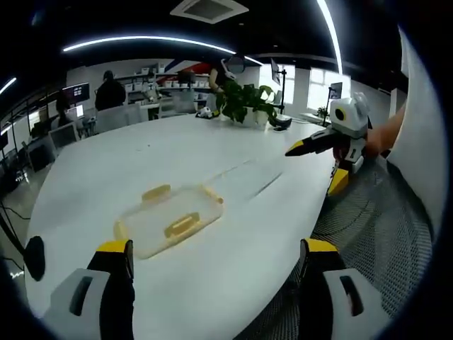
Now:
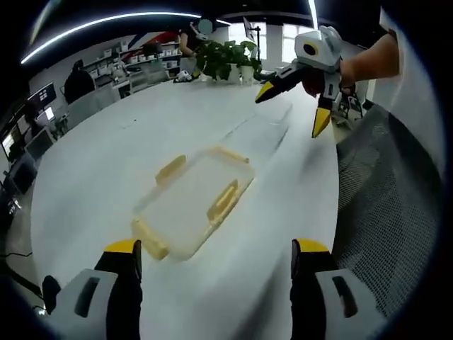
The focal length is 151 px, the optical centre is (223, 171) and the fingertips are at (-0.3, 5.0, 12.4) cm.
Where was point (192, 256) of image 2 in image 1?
[148, 258]
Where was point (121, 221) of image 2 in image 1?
[108, 221]
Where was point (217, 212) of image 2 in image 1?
[174, 233]
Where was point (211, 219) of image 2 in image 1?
[168, 237]
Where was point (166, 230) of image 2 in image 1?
[136, 235]
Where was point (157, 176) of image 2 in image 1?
[143, 196]
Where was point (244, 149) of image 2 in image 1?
[226, 190]
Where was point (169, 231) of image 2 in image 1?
[138, 237]
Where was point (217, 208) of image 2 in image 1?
[174, 230]
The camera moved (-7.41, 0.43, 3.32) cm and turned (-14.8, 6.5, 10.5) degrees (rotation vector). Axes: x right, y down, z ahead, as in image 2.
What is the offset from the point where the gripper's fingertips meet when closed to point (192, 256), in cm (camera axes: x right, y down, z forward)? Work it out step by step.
Match in image 1: (148, 258)
Lens distortion: too large to triangulate
Depth ≈ 14.7 cm
Right of the camera ≈ -3.5 cm
Down from the camera ≈ 9.5 cm
From the fingertips = (right, down, depth) - fingertips = (-3.5, 9.5, 14.7) - (-0.3, 5.0, 12.4) = (-3.2, 4.5, 2.3) cm
Between the fingers? no
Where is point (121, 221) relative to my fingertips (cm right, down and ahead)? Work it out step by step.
Match in image 1: (108, 221)
Lens distortion: too large to triangulate
Depth ≈ 17.5 cm
Right of the camera ≈ -15.1 cm
Down from the camera ≈ 7.4 cm
From the fingertips = (right, down, depth) - fingertips = (-15.1, 7.4, 17.5) - (-0.3, 5.0, 12.4) = (-14.8, 2.4, 5.1) cm
Between the fingers? no
